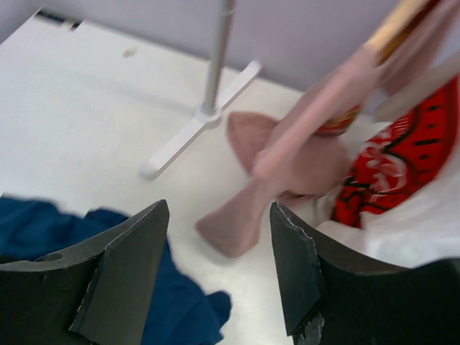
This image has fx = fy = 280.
> What is the lateral distance, with direction, from the gripper tips to the t-shirt located at x=180, y=309? I need it in centimeters. Positive means right.
-5.9
> Approach-axis distance from fingertips to the t-shirt located at x=180, y=309, please. I need it in centimeters.
1.4
